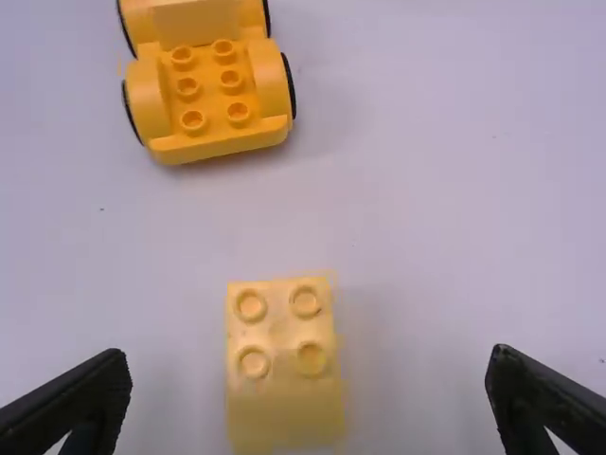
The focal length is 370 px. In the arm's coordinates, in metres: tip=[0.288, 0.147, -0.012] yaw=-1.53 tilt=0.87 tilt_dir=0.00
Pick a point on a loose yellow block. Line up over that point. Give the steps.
Loose yellow block: at (284, 379)
Going straight down, the gripper lands at: (305, 370)
Error right in the image: about -0.006 m
Error up in the image: about -0.003 m
Image right, in the arm's axes = (cos(yaw), sin(yaw)) = (cos(-1.53), sin(-1.53)) = (0.041, -0.999)
Image up, in the arm's axes = (-sin(yaw), cos(yaw)) = (0.999, 0.041)
Move = error right * image right + error up * image up = -0.006 * (0.041, -0.999) + (-0.003) * (0.999, 0.041) = (-0.003, 0.006) m
New position = tip + move = (0.288, 0.147) + (-0.003, 0.006) = (0.285, 0.153) m
Distance to move = sqrt((-0.003)^2 + 0.006^2) = 0.007 m
Lined up before moving (within 0.02 m)? 0.007 < 0.02, so yes
